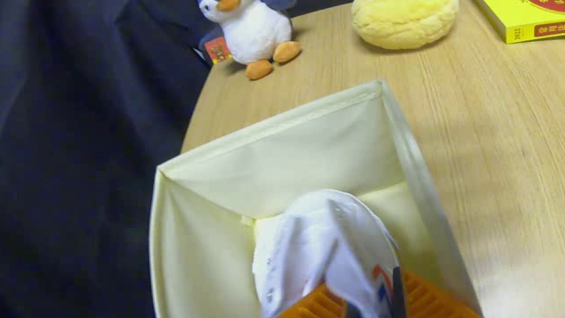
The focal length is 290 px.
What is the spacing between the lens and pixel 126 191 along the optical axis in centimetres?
76.7

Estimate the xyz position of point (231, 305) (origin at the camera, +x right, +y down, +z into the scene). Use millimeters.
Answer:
(-61, 159, 251)

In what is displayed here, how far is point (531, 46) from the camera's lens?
0.29 metres

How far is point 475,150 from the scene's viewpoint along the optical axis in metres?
0.27

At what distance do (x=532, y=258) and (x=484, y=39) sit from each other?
0.37 metres

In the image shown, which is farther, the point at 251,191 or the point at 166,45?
the point at 166,45

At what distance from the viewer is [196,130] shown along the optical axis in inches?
20.73

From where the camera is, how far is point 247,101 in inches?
19.45

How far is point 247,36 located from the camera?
457 mm

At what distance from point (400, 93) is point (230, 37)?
307 millimetres

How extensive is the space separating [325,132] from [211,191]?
139 millimetres

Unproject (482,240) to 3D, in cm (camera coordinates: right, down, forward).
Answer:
(18.9, 9.6, 22.6)

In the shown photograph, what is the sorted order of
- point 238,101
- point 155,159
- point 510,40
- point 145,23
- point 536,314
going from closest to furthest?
point 536,314 → point 510,40 → point 238,101 → point 145,23 → point 155,159

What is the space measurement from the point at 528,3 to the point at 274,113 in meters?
0.47

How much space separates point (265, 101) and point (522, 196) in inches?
15.74

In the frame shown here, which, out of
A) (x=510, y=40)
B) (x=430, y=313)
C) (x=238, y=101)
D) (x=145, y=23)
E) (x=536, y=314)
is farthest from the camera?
(x=145, y=23)

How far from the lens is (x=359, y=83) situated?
0.40 metres

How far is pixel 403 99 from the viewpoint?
13.97 inches

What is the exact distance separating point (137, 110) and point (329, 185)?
0.76 m

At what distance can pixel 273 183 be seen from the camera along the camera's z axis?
269 millimetres

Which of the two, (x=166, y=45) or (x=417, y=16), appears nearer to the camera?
(x=417, y=16)

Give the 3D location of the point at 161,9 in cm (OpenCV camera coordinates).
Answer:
(-40.6, -48.5, 71.4)

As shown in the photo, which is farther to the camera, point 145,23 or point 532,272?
point 145,23
